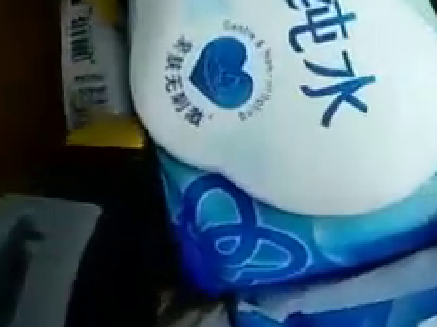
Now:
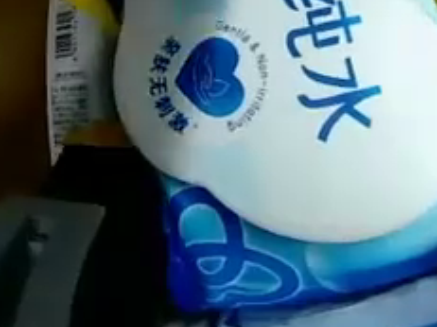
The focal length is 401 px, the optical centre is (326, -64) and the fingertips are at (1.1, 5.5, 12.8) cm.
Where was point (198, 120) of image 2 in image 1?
[212, 113]
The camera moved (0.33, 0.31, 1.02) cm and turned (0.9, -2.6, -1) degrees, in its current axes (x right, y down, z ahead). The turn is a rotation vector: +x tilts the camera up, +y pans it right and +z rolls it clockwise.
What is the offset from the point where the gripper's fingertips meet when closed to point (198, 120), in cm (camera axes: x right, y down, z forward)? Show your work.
In image 1: (212, 113)
Lens distortion: noticeable, but triangulation still works here
Corrected for the turn = (212, 113) rotated by (-0.9, 2.6, 1) degrees = (228, 117)
Parallax in x = 228 - 198 = 30 px
Pixels from centre = 228 - 326 = -98 px
Depth = (focal length · move right - pixels from centre · move ahead) / parallax = (401 · 0.33 - (-98) · 1.02) / 30 = (132.33 - (-99.96)) / 30 = 232.29 / 30 = 7.7 cm
Right of the camera ≈ -2.8 cm
Down from the camera ≈ 4.0 cm
Offset = (right, down, depth) - fingertips = (-2.8, 4.0, 7.7) - (1.1, 5.5, 12.8) = (-3.9, -1.5, -5.1) cm
Would closing now pinch that exact spot? no
